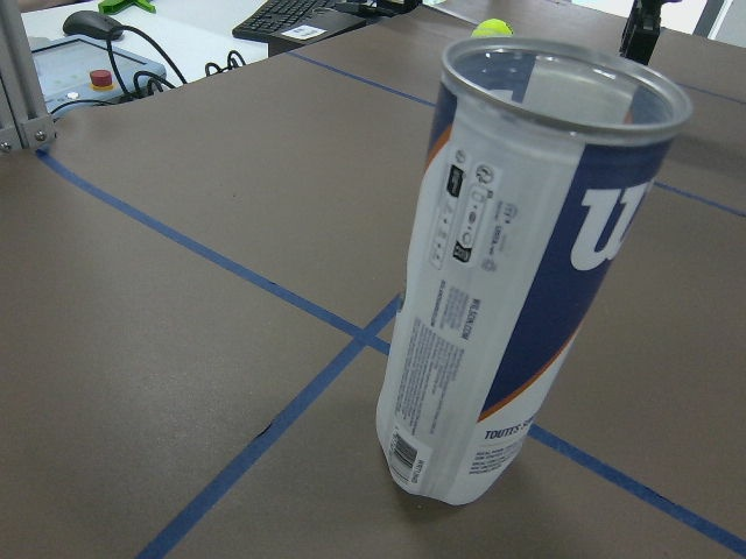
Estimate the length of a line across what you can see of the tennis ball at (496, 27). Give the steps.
Real span ≈ 5.0 cm
Edges: (476, 27), (511, 27)
Apparent span = 511 − 476 = 35 px
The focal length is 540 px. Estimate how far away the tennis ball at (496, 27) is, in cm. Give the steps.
Depth = focal length × real span / apparent span = 540 × 5.0 / 35 = 77.1 cm
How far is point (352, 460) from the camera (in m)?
0.294
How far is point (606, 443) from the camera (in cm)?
32.1
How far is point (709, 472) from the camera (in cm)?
31.4
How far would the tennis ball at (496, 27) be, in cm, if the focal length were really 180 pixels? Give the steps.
Depth = focal length × real span / apparent span = 180 × 5.0 / 35 = 25.7 cm
